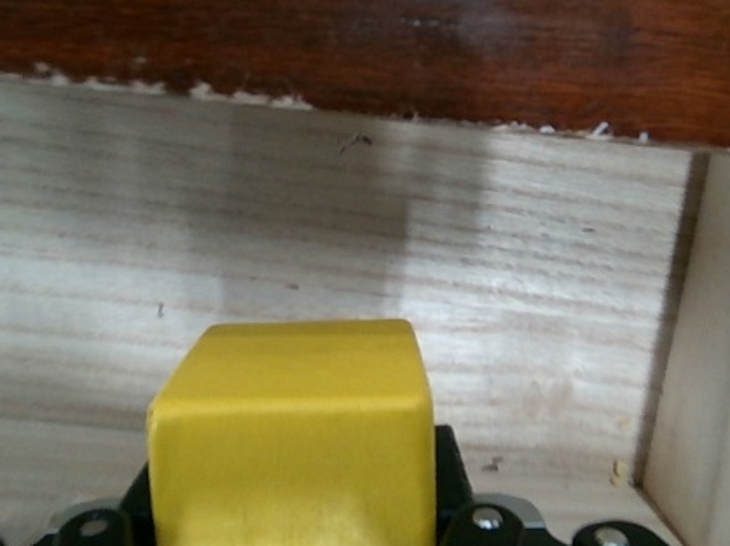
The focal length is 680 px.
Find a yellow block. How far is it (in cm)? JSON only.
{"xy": [292, 436], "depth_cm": 11.9}
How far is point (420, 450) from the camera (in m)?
0.118
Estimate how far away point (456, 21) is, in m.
0.113
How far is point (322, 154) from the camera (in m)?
0.203
